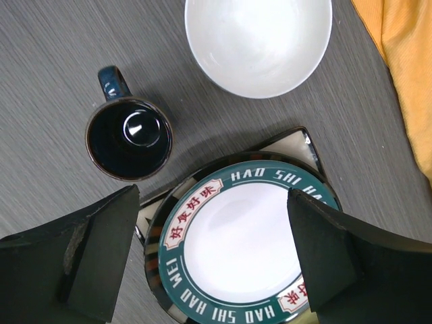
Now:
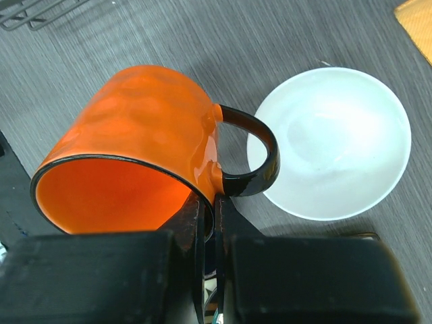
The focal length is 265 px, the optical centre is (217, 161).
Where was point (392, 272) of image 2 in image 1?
on the gripper
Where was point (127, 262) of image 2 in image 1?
on the gripper
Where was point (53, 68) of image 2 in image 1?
out of view
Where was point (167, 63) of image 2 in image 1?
out of view
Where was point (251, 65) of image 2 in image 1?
out of view
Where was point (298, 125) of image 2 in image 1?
[228, 22]
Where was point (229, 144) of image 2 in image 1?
[158, 49]
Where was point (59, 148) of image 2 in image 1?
moved
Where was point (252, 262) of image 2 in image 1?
on the gripper
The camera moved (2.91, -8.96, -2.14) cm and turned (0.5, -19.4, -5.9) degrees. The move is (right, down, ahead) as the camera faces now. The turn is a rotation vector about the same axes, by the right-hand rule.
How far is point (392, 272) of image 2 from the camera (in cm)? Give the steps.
Match in image 1: it moves with the camera, so can't triangulate
Depth by eye ≈ 3.1 cm
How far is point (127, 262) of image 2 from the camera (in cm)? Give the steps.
Match in image 1: it moves with the camera, so can't triangulate
Depth by eye ≈ 3.4 cm
